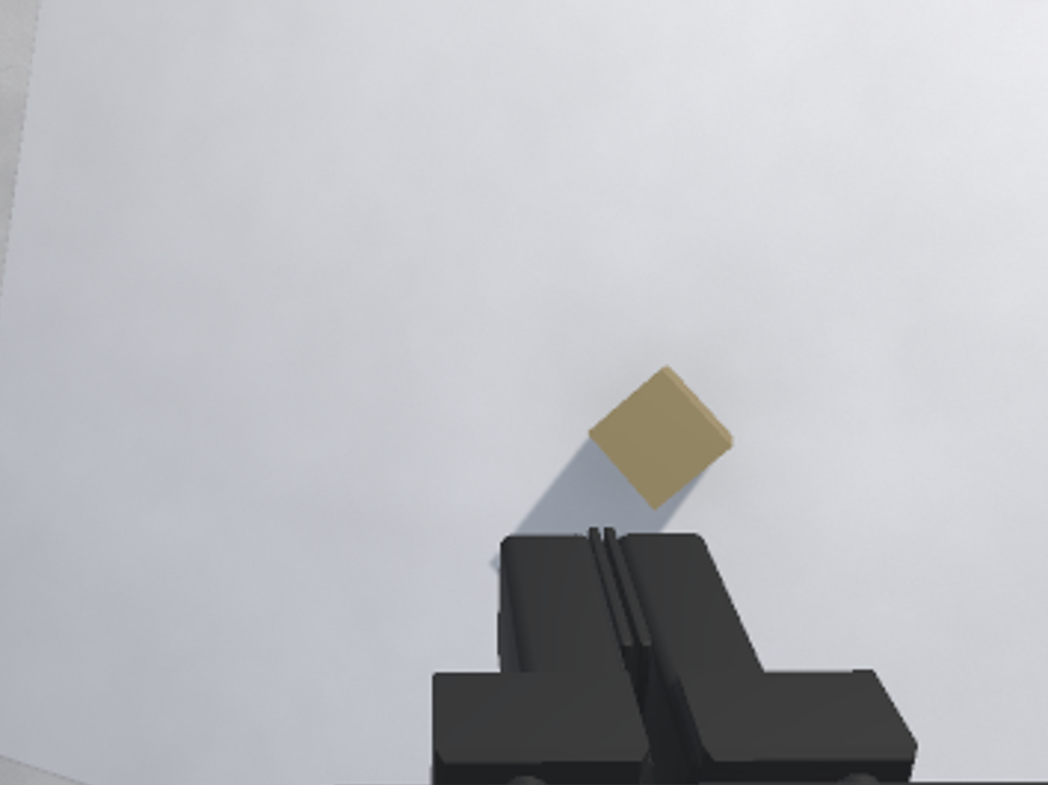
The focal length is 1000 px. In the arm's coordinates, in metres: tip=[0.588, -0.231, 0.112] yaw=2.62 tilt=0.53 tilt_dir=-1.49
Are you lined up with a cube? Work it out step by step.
Cube: pixel (661, 436)
Going straight down, the gripper lands at: (650, 484)
Offset right in the image ≈ 0.002 m
Offset up in the image ≈ 0.012 m
Image right, in the arm's axes = (cos(yaw), sin(yaw)) = (cos(2.62), sin(2.62)) = (-0.867, 0.498)
Image up, in the arm's axes = (-sin(yaw), cos(yaw)) = (-0.498, -0.867)
Move = offset right × image right + offset up × image up = 0.002 × (-0.867, 0.498) + 0.012 × (-0.498, -0.867) = (-0.008, -0.009) m
New position = tip + move = (0.588, -0.231) + (-0.008, -0.009) = (0.580, -0.240) m
Distance to move = √((-0.008)² + (-0.009)²) = 0.012 m
Lined up (within 0.02 m)? 0.012 < 0.02, so yes
